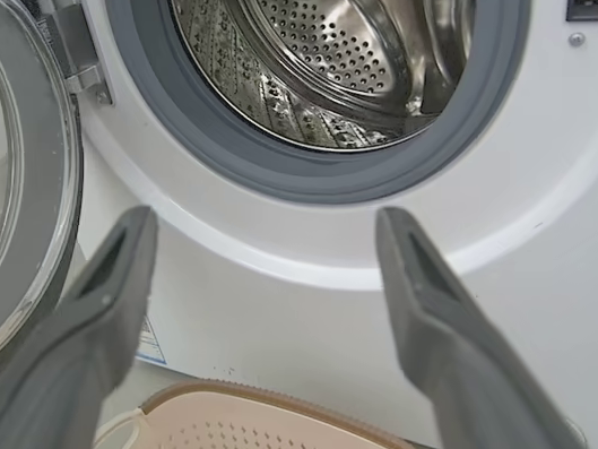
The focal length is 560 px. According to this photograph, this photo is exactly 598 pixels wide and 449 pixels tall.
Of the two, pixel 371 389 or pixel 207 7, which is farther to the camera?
pixel 207 7

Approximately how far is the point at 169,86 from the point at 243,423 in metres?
0.34

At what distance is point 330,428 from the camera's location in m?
0.52

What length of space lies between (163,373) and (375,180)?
18.29 inches

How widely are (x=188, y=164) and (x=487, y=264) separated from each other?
11.38 inches

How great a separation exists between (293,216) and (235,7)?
455mm

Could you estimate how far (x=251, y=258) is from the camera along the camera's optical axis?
1.852ft

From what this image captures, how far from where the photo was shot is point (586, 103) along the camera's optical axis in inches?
14.72

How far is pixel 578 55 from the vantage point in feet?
1.18

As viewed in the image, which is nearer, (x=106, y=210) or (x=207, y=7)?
(x=106, y=210)

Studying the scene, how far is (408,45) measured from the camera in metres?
0.79

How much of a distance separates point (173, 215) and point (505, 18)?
361 millimetres

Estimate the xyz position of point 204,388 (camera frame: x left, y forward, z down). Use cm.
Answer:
(9.6, 56.0, 16.3)

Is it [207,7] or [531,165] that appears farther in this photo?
[207,7]

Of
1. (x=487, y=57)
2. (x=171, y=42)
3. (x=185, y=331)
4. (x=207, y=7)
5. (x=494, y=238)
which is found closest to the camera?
(x=487, y=57)

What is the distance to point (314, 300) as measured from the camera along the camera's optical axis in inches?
21.71

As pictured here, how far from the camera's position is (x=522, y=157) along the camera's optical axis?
1.355 feet

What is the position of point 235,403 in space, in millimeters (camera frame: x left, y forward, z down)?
(64, 562, 177)

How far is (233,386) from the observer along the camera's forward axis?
55.7 centimetres

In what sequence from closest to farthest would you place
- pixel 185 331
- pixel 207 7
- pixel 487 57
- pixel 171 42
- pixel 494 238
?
1. pixel 487 57
2. pixel 494 238
3. pixel 171 42
4. pixel 185 331
5. pixel 207 7

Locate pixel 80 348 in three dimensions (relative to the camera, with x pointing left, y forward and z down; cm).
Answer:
(3.2, 7.9, 1.8)

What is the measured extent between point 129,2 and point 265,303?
32.0 cm

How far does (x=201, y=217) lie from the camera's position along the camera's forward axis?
0.57 metres
